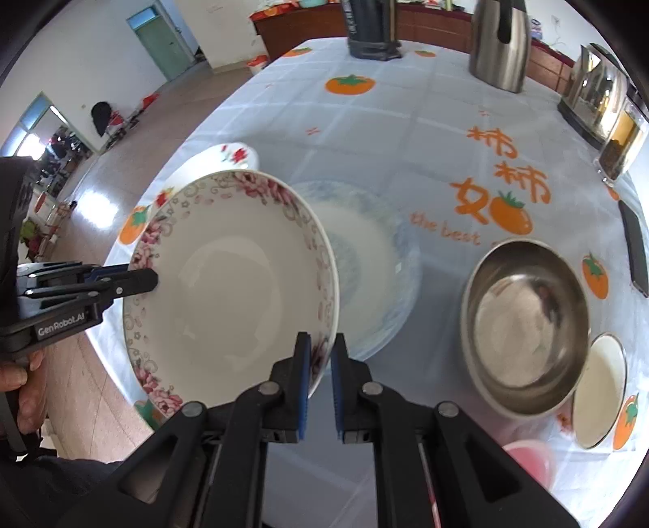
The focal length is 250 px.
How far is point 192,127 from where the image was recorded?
2030mm

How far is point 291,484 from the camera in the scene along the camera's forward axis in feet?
0.534

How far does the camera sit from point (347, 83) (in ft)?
1.126

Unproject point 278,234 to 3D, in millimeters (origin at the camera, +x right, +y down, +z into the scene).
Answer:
(-25, -27, 153)

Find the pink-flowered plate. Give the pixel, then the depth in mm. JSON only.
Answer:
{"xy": [231, 284], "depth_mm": 165}

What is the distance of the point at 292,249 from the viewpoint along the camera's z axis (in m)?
0.148

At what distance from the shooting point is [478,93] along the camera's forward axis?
280 millimetres

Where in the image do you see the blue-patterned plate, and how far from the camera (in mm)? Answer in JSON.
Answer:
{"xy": [373, 260], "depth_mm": 211}

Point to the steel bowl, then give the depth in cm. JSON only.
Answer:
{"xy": [527, 325], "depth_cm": 15.1}

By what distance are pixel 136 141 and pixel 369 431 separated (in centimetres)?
415.2

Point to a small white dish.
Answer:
[600,390]

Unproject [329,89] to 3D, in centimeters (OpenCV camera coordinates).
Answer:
(2.2, -32.9, 34.3)

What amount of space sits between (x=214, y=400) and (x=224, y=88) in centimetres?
343.6

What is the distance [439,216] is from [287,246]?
160 mm

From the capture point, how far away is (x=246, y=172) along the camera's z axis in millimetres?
144

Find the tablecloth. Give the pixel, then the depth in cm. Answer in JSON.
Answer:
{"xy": [406, 122], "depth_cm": 27.6}

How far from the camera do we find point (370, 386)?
7.7 centimetres

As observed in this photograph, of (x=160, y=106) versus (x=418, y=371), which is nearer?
(x=418, y=371)

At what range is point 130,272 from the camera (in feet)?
0.480

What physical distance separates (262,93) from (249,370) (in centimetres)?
50.2

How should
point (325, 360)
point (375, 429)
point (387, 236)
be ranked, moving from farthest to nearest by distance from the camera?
point (387, 236) → point (325, 360) → point (375, 429)

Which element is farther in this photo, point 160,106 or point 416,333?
point 160,106
